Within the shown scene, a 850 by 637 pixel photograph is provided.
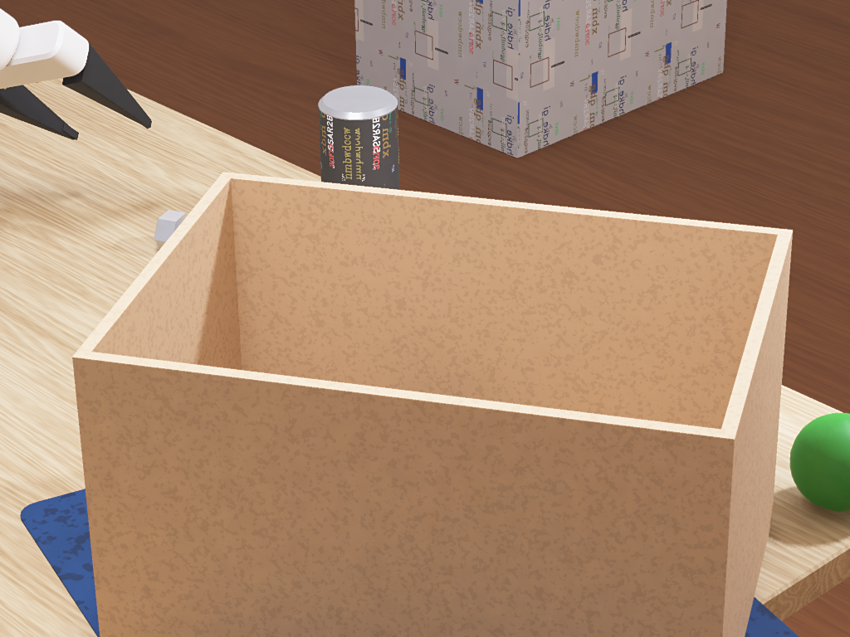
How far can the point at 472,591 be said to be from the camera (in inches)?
51.38

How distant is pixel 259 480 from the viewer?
130.7cm

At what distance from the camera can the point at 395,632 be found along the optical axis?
133.3 cm

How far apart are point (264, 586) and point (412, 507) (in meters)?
0.116

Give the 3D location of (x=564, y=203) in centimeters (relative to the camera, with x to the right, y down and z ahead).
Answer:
(21.9, -18.0, 355.4)

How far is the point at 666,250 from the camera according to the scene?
1.454 metres

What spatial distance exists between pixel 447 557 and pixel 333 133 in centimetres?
64.8

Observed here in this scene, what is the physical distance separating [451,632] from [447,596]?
0.082 feet

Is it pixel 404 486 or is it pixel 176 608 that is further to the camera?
pixel 176 608

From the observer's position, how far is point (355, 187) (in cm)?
149.8

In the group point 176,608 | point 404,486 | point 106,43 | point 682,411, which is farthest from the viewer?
point 106,43

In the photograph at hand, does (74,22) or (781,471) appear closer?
(781,471)

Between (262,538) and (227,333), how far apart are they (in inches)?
9.85

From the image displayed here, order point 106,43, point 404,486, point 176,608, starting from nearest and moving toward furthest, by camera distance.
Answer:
point 404,486 < point 176,608 < point 106,43

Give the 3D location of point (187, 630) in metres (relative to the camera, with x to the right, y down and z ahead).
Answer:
(-0.144, 0.189, 1.374)

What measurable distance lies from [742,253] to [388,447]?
0.986 ft

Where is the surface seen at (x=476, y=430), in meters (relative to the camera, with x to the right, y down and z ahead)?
(0.028, 0.062, 1.253)

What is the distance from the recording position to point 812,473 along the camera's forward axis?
1.521m

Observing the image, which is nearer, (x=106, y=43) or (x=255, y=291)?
(x=255, y=291)

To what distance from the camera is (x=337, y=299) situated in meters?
1.535

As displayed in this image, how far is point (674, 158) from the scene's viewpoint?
369.8 cm

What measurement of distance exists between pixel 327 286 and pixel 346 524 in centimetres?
26.7

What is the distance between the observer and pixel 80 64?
1786 mm
